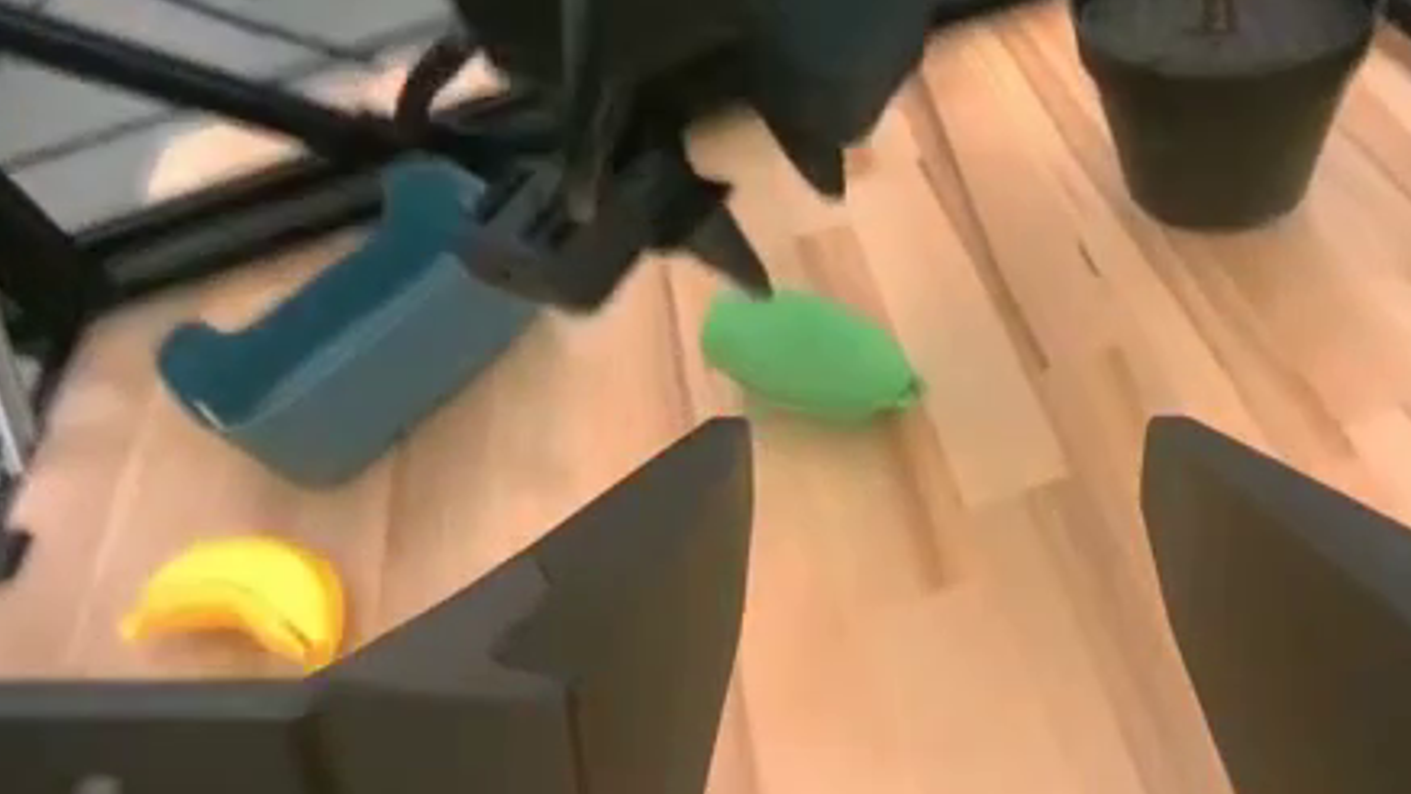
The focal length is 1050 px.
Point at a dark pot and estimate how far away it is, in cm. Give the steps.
Position in the image: (1218, 101)
Opposite edges: (1099, 85), (1359, 60)
Span in the image = √((1359 − 1099)² + (85 − 60)²) = 261 px
True span ≈ 9.5 cm
Depth = focal length × true span / span in the image = 1050 × 9.5 / 261 = 38.2 cm
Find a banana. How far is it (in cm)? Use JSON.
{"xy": [250, 585], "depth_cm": 39.6}
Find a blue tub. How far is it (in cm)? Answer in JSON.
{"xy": [314, 382], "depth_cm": 42.4}
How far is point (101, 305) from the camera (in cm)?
59.3
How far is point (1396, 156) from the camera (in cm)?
46.6
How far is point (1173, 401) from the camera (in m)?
0.401
